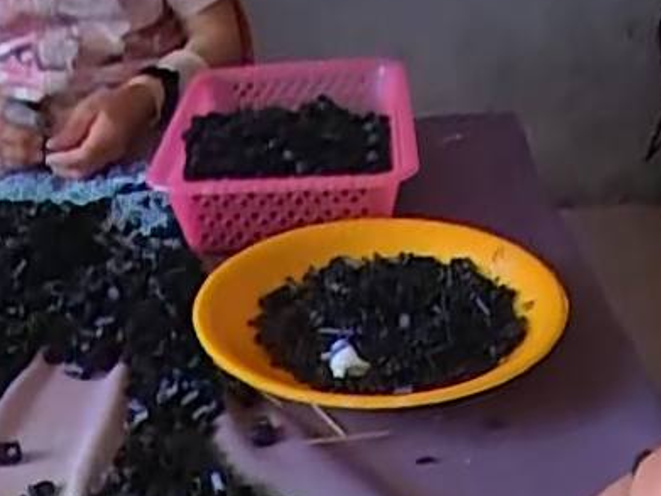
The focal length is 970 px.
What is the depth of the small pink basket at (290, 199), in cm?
88.7
